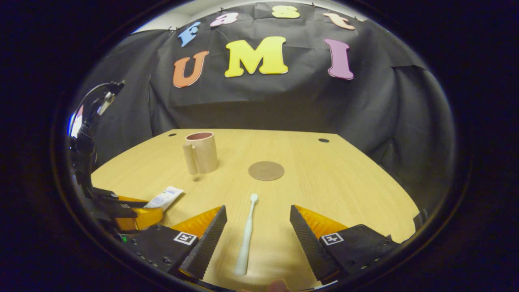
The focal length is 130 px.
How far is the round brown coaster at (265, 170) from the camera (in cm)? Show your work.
Real size ≈ 8.6 cm
Opposite edges: (248, 170), (284, 170)
Apparent size = 284 − 248 = 36 px
Depth = focal length × real size / apparent size = 130 × 8.6 / 36 = 31.1 cm
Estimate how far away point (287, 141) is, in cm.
52.1
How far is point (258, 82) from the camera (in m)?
0.61
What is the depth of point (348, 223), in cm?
13.9
